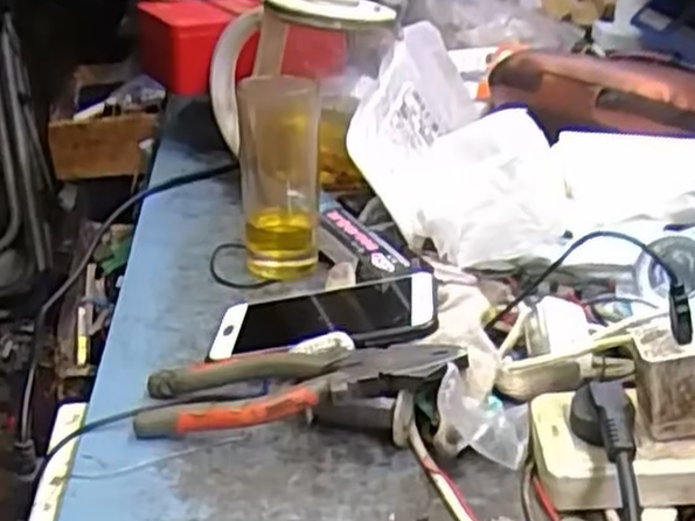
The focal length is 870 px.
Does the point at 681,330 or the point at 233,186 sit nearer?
the point at 681,330

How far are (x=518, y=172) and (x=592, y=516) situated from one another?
29.9 cm

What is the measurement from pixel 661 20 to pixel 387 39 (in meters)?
0.554

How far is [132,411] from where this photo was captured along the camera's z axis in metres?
0.526

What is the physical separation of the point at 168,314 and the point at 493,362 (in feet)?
0.827

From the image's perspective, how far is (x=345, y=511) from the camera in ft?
1.563

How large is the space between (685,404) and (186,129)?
26.96 inches

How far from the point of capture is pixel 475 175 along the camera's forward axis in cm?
70.2

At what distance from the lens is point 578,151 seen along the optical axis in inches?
31.35

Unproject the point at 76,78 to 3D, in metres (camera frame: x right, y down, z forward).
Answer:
(-0.487, -0.327, 1.560)

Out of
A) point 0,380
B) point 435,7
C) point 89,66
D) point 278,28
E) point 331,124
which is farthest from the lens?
point 0,380

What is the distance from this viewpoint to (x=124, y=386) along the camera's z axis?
0.557m

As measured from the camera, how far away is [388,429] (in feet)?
1.725

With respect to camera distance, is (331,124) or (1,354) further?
(1,354)

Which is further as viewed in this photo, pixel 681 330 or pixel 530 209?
pixel 530 209

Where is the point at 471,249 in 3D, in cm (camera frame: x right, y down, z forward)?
(10.0, -0.9, 70.0)

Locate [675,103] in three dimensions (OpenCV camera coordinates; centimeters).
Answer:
(29.0, -13.9, 76.3)

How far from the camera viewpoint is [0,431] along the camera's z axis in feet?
5.711

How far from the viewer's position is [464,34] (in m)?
1.106

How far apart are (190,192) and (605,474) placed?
511mm

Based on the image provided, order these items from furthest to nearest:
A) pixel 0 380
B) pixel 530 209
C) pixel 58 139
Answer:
pixel 0 380 → pixel 58 139 → pixel 530 209

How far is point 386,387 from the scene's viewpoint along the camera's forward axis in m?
0.514

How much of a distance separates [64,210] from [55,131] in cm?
69.0
